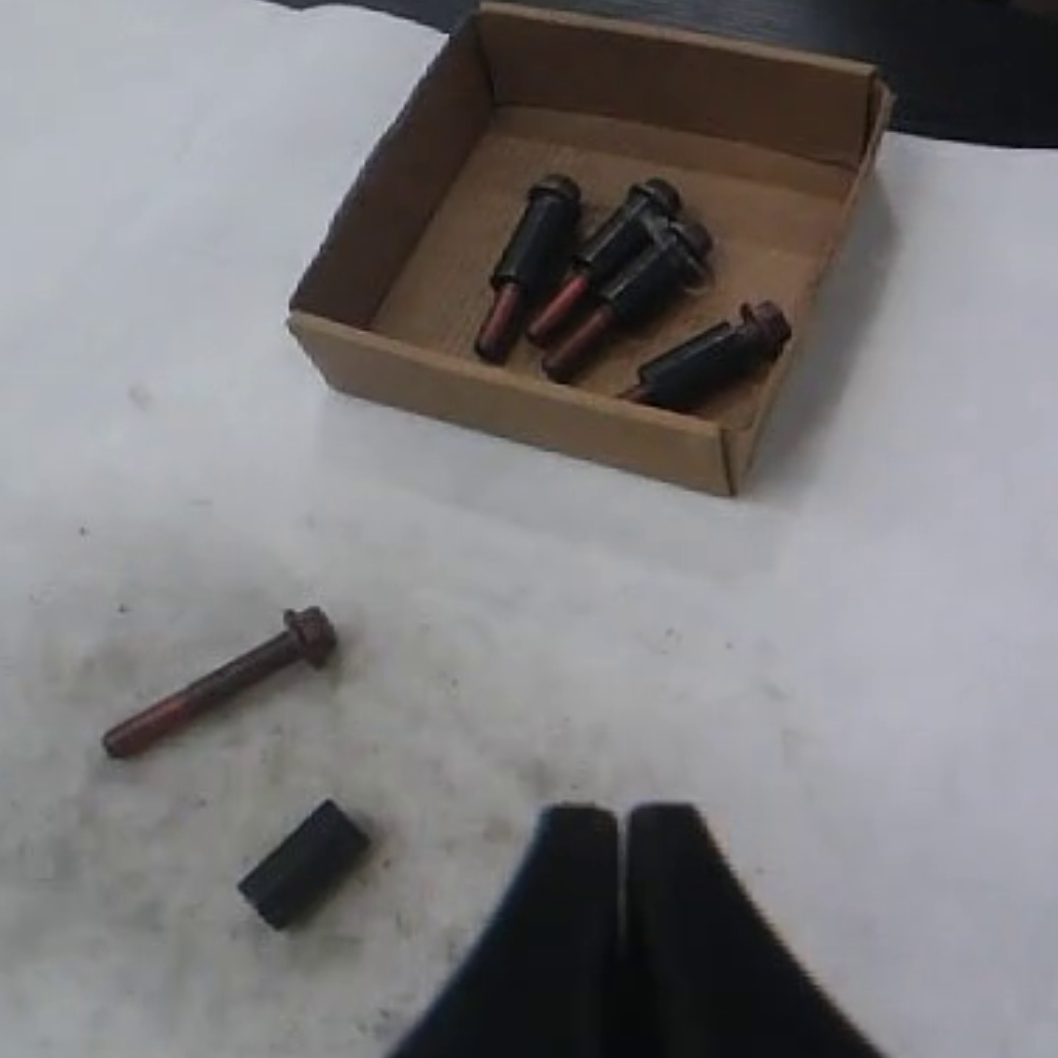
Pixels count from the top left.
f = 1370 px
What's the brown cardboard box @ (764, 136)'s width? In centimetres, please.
Probably around 16.0 cm.
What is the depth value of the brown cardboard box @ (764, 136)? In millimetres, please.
493 mm or so.
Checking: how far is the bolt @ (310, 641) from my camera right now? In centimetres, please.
41.1 cm or so.
